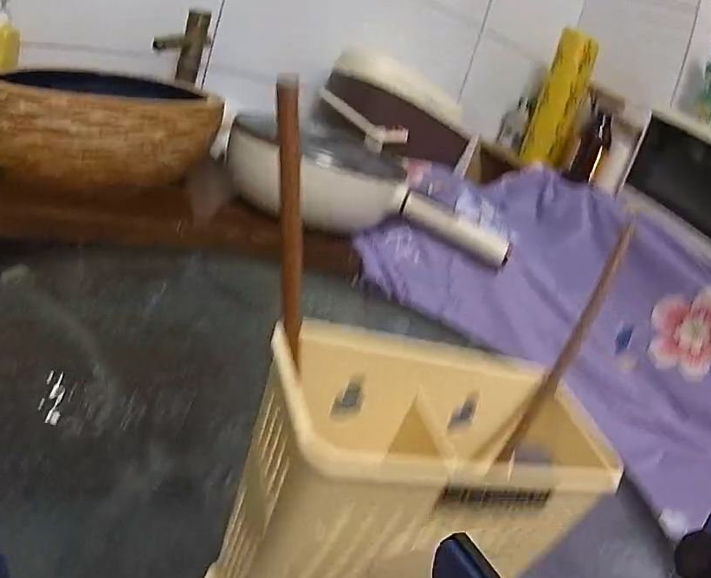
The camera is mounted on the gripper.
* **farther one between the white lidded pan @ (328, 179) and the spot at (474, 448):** white lidded pan @ (328, 179)
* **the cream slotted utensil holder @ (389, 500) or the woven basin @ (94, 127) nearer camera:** cream slotted utensil holder
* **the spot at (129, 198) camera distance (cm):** 69
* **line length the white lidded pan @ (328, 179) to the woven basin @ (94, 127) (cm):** 32
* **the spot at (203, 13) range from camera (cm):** 86
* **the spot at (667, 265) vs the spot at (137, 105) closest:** spot at (137, 105)
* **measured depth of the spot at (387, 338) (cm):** 59
